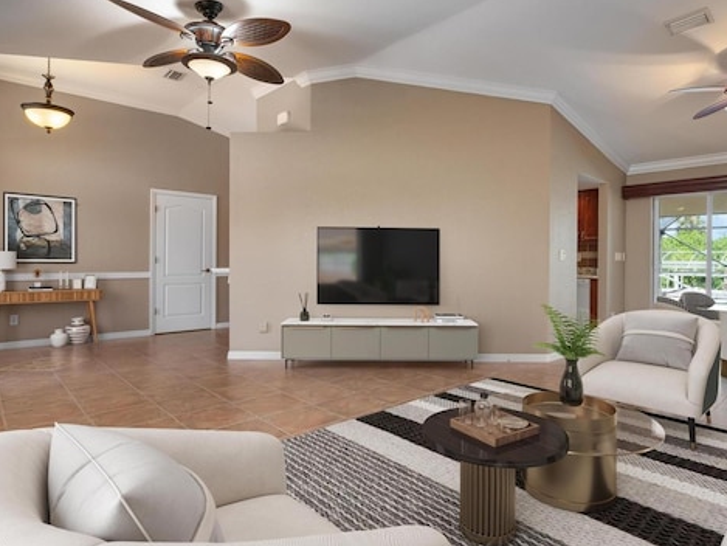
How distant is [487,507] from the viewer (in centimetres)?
183

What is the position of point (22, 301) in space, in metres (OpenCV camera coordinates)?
(-4.06, 0.33, 5.69)

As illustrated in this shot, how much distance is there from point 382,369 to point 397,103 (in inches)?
116

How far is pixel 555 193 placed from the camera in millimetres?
5013

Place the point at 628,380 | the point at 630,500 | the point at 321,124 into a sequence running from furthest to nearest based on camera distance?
the point at 321,124, the point at 628,380, the point at 630,500

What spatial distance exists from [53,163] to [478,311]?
5.73 meters

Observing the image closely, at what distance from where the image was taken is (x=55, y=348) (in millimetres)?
5969

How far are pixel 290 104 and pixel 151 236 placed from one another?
3.13 meters

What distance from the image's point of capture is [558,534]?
1.88 meters

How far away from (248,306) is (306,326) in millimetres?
862

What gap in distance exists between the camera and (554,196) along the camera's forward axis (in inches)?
196

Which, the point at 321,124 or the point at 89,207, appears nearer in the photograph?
the point at 321,124

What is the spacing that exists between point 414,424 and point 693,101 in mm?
4815

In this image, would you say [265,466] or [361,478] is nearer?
[265,466]

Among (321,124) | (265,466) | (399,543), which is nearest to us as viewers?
(399,543)

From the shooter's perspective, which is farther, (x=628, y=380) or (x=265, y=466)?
(x=628, y=380)

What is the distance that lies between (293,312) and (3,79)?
4.58 metres

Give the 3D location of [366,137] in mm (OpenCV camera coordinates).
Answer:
(47, -1538, 5051)

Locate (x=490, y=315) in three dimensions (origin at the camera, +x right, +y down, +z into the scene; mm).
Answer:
(1442, 476, 5004)

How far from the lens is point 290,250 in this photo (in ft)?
16.9

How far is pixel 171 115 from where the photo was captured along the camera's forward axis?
6.97 m

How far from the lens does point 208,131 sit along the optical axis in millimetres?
7384

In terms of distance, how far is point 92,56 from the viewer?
13.7 feet
